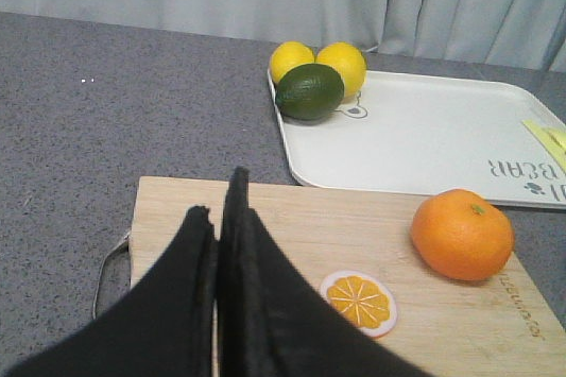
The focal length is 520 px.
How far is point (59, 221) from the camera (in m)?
0.439
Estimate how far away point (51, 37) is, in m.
0.727
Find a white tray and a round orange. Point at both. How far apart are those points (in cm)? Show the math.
White tray: at (415, 134), depth ≈ 62.8 cm
Round orange: at (463, 237), depth ≈ 39.7 cm
Offset across the image ≈ 8.8 cm
Depth offset = 62.8 − 39.7 = 23.1 cm
Distance = √(offset across the image² + depth offset²) = √(8.8² + 23.1²) = 24.7 cm
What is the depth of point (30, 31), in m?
0.735
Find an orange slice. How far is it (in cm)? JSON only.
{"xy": [364, 301], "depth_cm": 38.8}
